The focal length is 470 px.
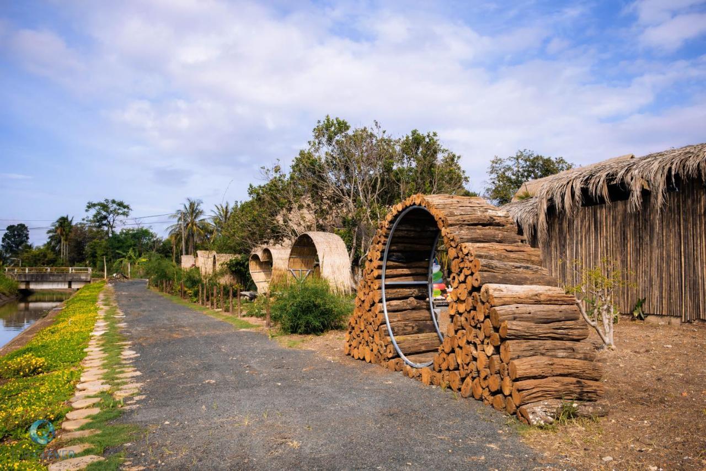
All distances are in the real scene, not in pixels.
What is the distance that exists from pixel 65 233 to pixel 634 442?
237ft

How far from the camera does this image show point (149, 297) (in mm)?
23062

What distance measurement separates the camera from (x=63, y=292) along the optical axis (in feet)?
141

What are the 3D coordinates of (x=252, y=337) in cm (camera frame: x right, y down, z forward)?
(-209, 212, 968)

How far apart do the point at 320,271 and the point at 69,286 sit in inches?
1618

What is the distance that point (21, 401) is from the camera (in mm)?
5082

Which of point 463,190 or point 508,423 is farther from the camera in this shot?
point 463,190

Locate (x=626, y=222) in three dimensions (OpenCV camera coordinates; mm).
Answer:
(5153, -239, 8805)

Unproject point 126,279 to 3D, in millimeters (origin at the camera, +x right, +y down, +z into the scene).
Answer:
(-22299, 4335, 45875)

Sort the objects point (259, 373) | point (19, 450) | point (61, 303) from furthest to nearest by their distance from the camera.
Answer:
1. point (61, 303)
2. point (259, 373)
3. point (19, 450)

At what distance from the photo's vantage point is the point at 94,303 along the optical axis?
1928cm

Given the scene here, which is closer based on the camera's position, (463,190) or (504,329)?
(504,329)

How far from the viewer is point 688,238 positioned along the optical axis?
7.82 meters

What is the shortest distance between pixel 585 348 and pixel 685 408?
3.04 ft

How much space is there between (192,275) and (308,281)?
13.7 meters

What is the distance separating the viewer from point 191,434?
4.08m

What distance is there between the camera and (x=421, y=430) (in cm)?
409

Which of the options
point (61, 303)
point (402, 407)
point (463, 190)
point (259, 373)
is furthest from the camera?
point (61, 303)

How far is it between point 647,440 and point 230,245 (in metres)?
19.9

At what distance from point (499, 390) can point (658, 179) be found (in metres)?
5.53

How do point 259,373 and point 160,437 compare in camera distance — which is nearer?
point 160,437

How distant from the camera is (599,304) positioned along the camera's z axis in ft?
24.7

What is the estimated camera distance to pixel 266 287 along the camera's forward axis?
17.3m
